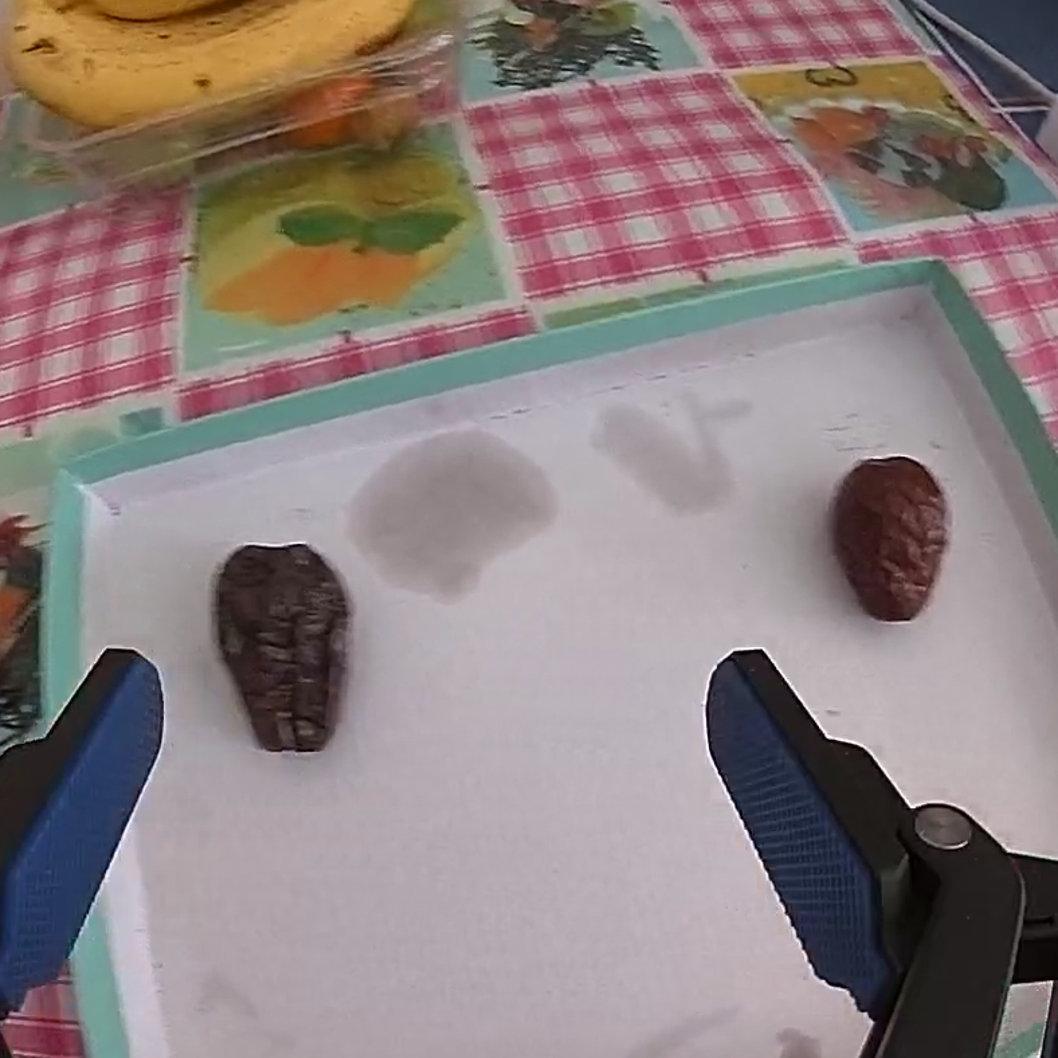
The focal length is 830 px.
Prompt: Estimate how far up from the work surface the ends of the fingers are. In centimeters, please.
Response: 8.1 cm.

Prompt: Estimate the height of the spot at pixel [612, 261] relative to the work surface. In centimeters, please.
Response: 0.0 cm.

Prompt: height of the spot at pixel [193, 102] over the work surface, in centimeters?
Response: 5.3 cm.

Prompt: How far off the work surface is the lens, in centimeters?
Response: 20.9 cm.

